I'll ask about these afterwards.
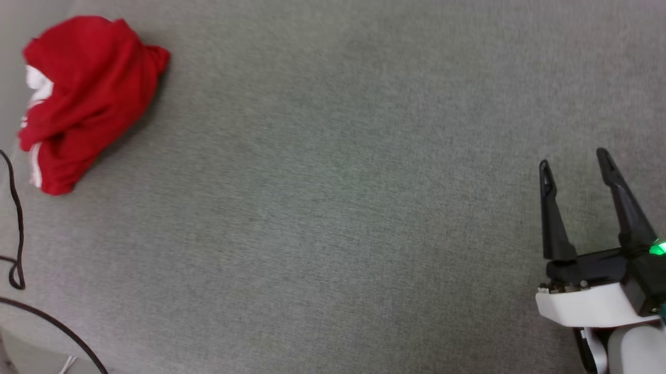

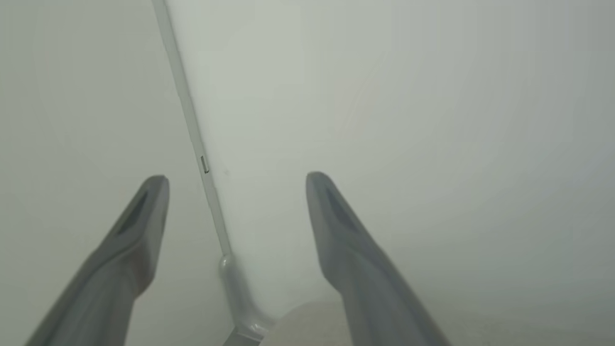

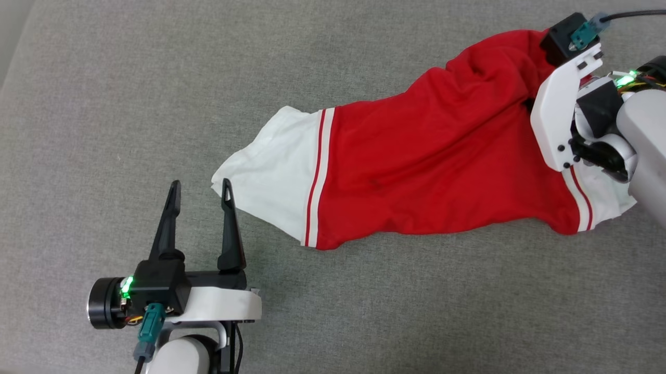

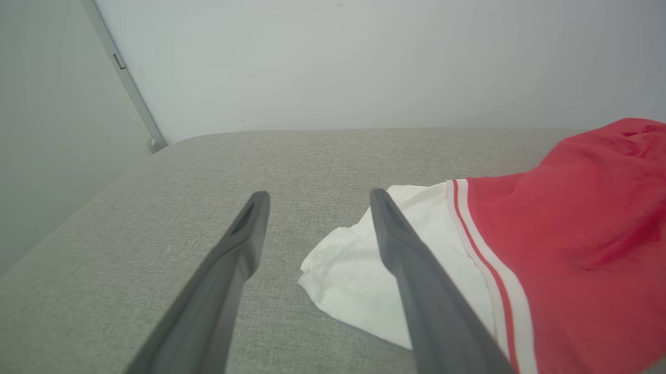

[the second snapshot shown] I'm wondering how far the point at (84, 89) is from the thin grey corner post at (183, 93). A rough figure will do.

191mm

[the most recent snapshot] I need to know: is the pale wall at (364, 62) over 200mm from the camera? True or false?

true

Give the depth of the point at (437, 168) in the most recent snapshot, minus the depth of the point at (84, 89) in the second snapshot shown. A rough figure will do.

-164mm

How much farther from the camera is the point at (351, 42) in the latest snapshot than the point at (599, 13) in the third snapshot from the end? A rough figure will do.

110mm

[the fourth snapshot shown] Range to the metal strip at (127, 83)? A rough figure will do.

640mm

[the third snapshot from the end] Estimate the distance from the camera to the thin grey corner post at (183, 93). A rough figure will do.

611mm

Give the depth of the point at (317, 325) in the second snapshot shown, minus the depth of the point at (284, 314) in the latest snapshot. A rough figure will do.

251mm

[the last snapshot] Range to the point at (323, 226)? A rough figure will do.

224mm

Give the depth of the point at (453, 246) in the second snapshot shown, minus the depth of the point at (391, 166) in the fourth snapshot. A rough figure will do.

286mm

